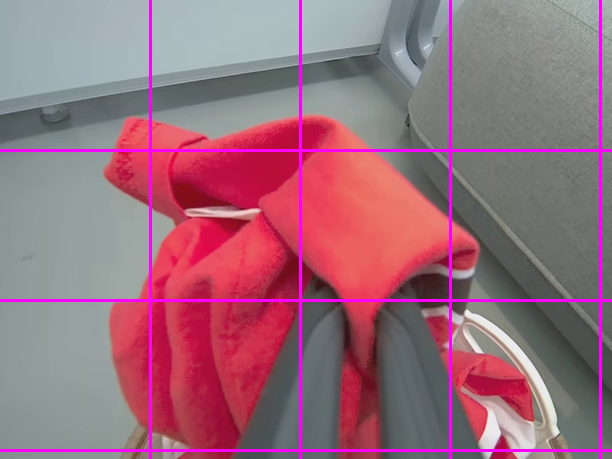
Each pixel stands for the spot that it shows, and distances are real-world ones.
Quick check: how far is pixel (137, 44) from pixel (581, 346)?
25.4 inches
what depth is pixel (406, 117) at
27.1 inches
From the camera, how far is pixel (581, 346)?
16.1 inches
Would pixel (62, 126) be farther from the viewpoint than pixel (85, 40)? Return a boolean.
true
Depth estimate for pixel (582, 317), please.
14.9 inches
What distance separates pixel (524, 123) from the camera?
14.6 inches
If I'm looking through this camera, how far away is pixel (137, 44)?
20.3 inches
